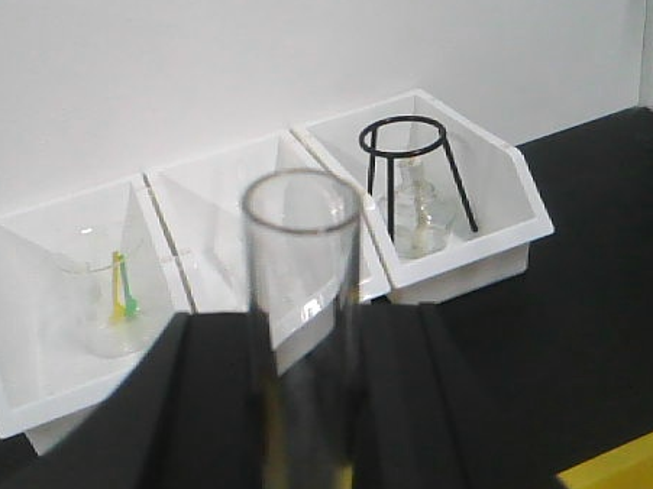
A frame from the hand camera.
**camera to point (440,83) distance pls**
31.4 in

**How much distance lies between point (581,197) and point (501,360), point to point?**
10.2 in

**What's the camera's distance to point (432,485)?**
3.1 in

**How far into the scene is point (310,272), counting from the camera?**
4.0 in

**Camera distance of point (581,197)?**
30.2 in

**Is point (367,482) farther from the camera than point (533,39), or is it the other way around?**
point (533,39)

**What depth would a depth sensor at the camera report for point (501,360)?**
23.4 in

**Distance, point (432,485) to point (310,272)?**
1.3 in

